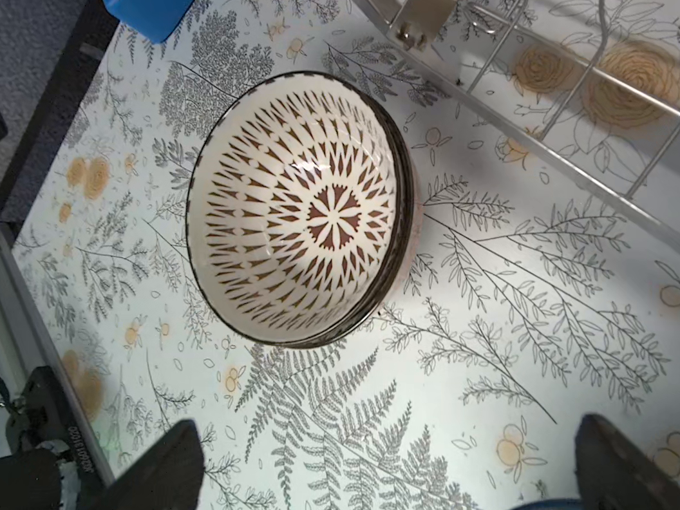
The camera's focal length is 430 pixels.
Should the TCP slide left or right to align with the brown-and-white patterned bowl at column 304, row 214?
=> left
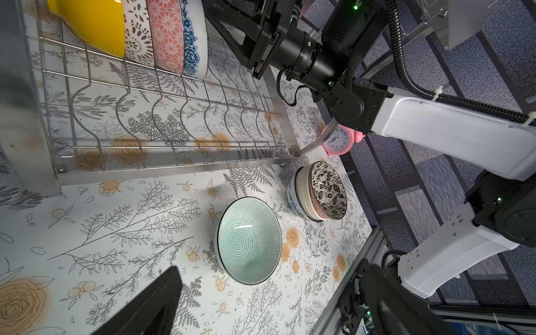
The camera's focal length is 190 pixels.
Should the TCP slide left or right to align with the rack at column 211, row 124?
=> left
